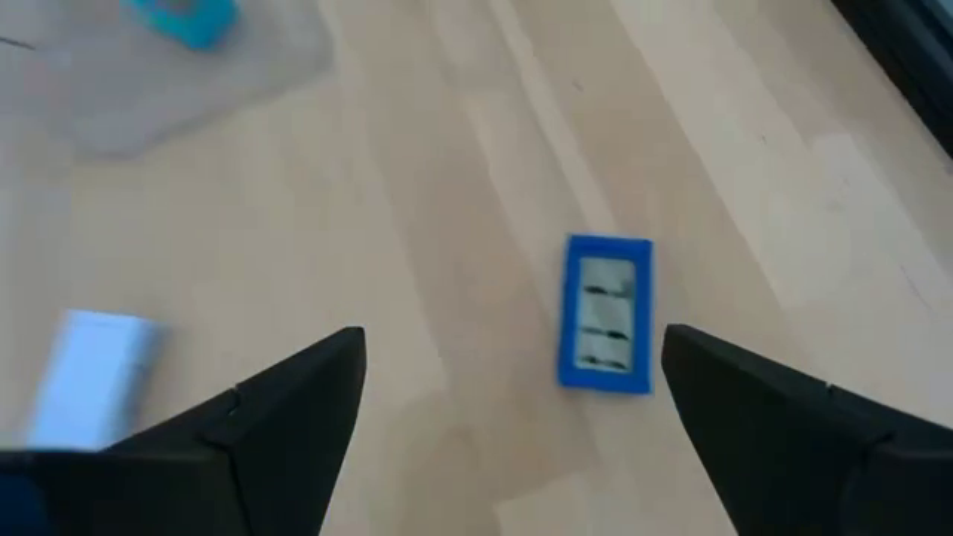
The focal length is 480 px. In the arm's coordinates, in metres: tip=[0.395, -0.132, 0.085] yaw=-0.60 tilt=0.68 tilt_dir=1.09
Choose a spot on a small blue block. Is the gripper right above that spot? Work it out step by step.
Small blue block: pixel (606, 283)
Spot straight below the gripper: (522, 383)
Offset right in the image ≈ 0.036 m
Offset up in the image ≈ 0.041 m
Image right, in the arm's axes = (cos(yaw), sin(yaw)) = (cos(-0.60), sin(-0.60)) = (0.825, -0.565)
Image up, in the arm's axes = (-sin(yaw), cos(yaw)) = (0.565, 0.825)
Move = offset right × image right + offset up × image up = 0.036 × (0.825, -0.565) + 0.041 × (0.565, 0.825) = (0.053, 0.013) m
Goal = tip + move = (0.395, -0.132) + (0.053, 0.013) = (0.448, -0.119) m
Length of the move = √(0.053² + 0.013²) = 0.055 m
Lined up (within 0.02 m)? 0.055 ≥ 0.02, so no
